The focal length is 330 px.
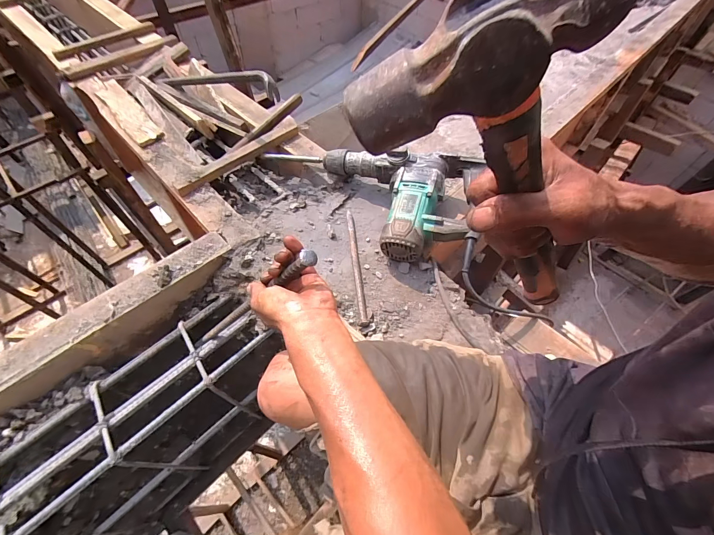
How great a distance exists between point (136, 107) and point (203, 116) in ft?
0.590

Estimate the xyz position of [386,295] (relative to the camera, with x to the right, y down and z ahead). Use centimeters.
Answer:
(5.4, 5.2, 61.5)

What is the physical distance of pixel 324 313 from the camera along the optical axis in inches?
12.75

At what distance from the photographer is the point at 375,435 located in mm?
258

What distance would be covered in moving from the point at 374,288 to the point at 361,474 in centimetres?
39.8

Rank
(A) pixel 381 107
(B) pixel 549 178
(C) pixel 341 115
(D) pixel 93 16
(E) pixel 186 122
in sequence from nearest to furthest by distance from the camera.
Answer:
1. (A) pixel 381 107
2. (B) pixel 549 178
3. (E) pixel 186 122
4. (C) pixel 341 115
5. (D) pixel 93 16

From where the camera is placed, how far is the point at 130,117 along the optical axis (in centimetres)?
85.3

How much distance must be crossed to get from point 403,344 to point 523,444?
17.7cm

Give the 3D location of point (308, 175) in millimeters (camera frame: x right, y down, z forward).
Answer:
(-116, -222, 792)

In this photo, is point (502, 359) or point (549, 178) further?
point (502, 359)

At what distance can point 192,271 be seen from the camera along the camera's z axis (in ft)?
2.007

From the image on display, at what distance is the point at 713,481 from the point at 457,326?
39.1cm

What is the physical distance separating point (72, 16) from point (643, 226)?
2.025 m

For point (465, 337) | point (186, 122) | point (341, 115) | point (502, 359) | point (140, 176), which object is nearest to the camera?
point (502, 359)

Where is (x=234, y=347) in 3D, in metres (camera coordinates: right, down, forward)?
(-0.253, 0.165, 0.681)

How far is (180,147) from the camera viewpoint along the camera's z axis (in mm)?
844

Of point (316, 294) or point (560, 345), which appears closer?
point (316, 294)

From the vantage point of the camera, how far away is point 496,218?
0.220 metres

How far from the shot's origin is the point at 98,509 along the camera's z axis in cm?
60.4

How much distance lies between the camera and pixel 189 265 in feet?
2.021

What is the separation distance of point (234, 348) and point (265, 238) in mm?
235

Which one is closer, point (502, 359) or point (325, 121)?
point (502, 359)

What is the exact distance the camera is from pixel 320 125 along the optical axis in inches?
40.11
